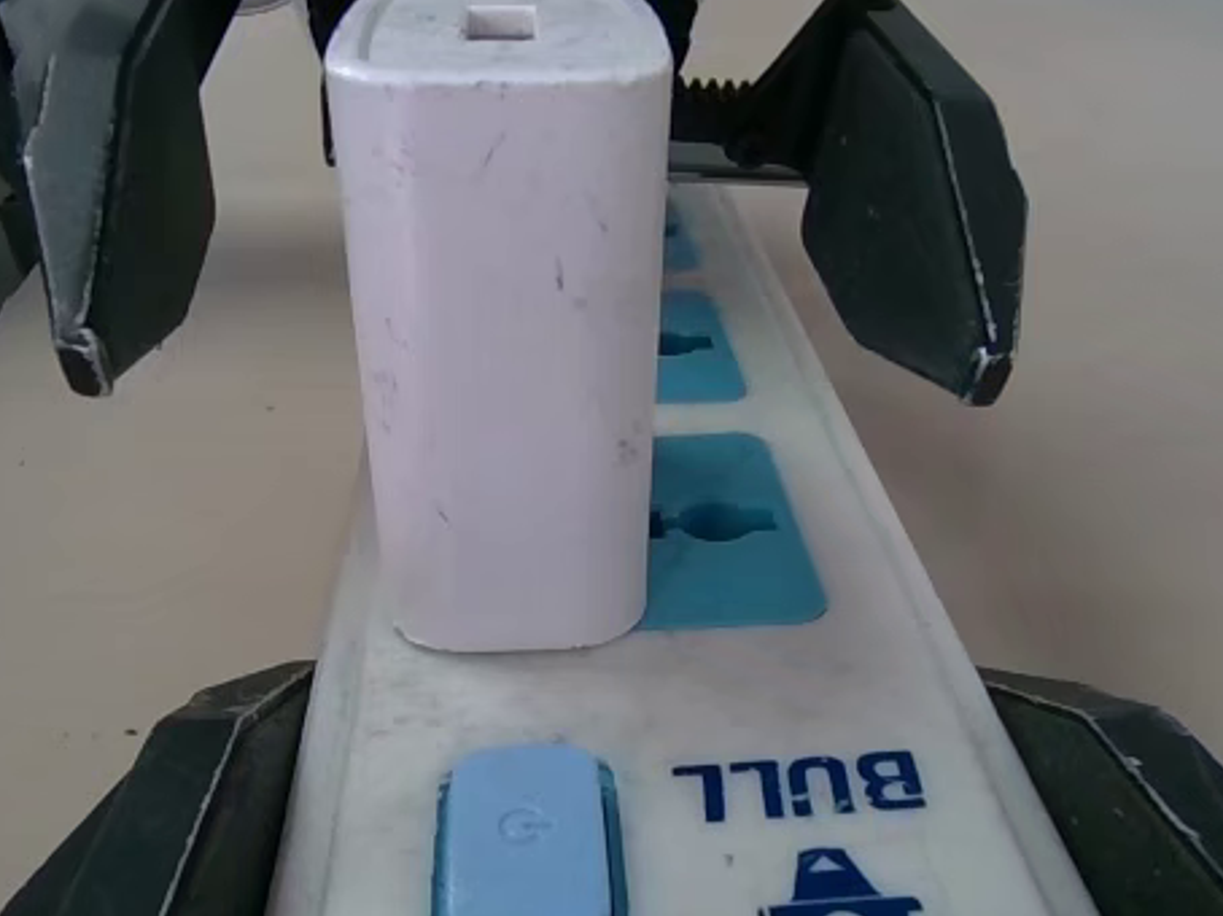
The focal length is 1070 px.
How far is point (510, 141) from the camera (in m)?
0.070
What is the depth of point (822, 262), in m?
0.135
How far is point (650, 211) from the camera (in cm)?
7.4
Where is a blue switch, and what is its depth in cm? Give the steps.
Pixel: (526, 876)
Endpoints: (437, 867), (610, 867)
Apparent size = 610 - 437 = 173 px
True size ≈ 1.1 cm
Depth = focal length * true size / apparent size = 1070 * 1.1 / 173 = 6.8 cm
